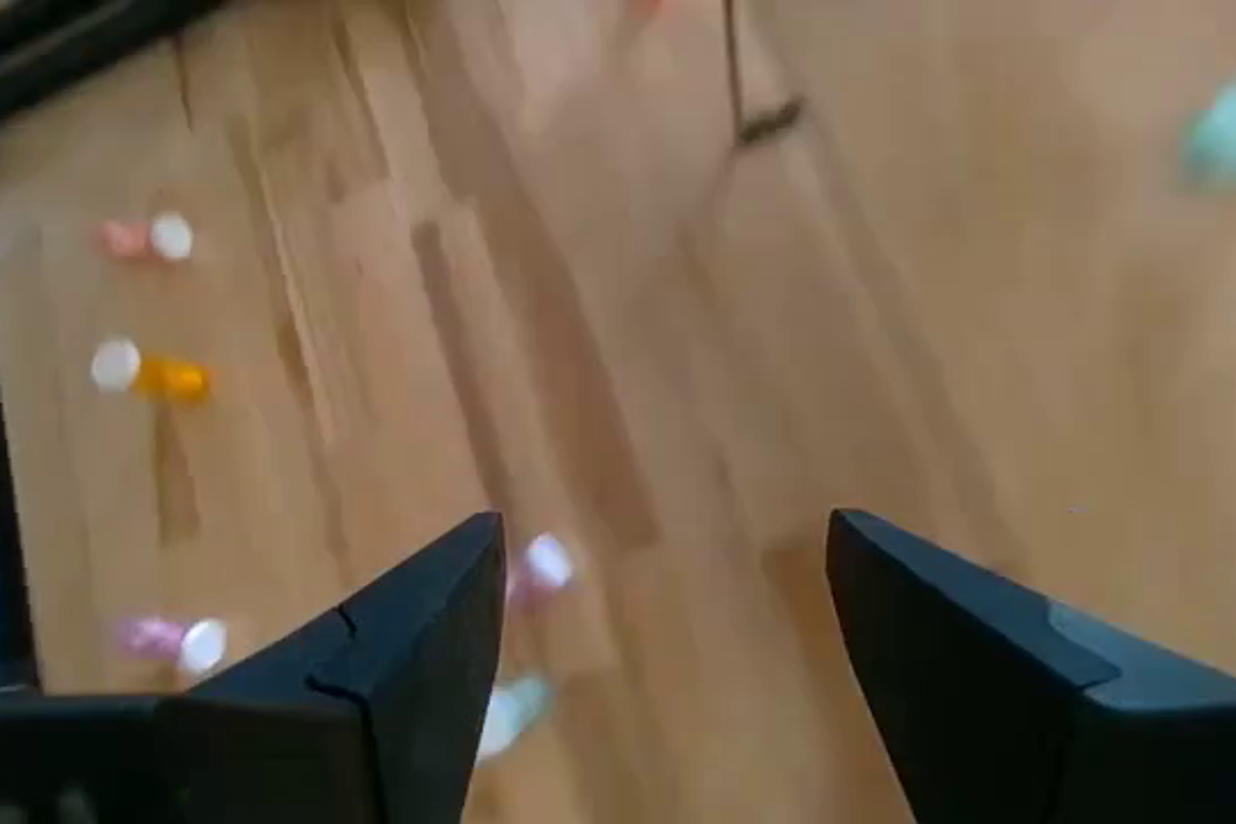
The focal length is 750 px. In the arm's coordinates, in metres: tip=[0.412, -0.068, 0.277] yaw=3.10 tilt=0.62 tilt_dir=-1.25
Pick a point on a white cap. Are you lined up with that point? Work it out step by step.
White cap: at (117, 355)
Going straight down, the gripper lands at: (767, 562)
Offset right in the image ≈ -0.350 m
Offset up in the image ≈ 0.114 m
Image right, in the arm's axes = (cos(yaw), sin(yaw)) = (cos(3.10), sin(3.10)) = (-0.999, 0.042)
Image up, in the arm's axes = (-sin(yaw), cos(yaw)) = (-0.042, -0.999)
Move = offset right × image right + offset up × image up = -0.350 × (-0.999, 0.042) + 0.114 × (-0.042, -0.999) = (0.345, -0.129) m
Goal = tip + move = (0.412, -0.068) + (0.345, -0.129) = (0.757, -0.197) m
Distance to move = √(0.345² + (-0.129)²) = 0.368 m
Lined up (within 0.02 m)? 0.368 ≥ 0.02, so no
